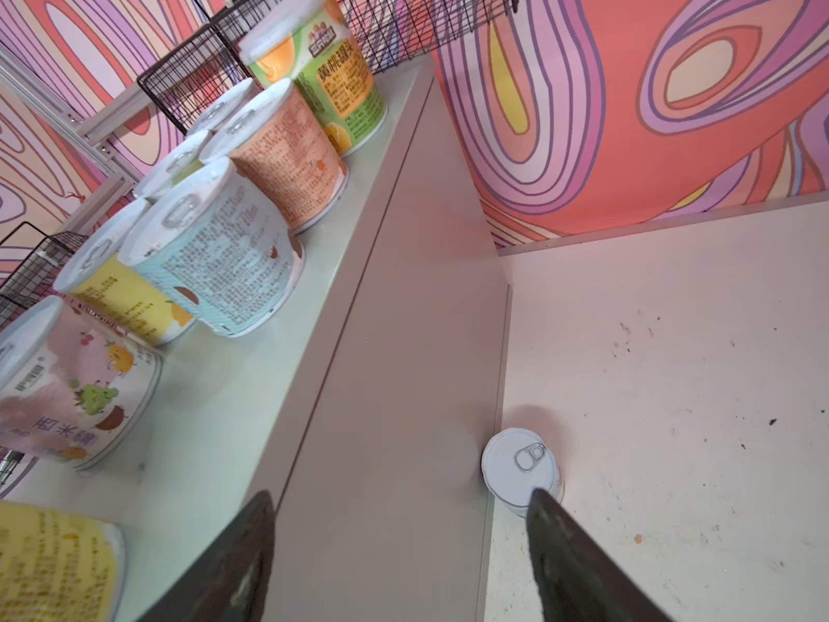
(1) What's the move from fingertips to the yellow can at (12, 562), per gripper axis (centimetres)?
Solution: left by 12.6cm, down by 3.6cm and forward by 0.8cm
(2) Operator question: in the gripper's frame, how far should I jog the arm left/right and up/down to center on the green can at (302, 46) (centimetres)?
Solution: left by 5.5cm and up by 12.8cm
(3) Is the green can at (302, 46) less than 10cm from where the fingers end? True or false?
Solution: false
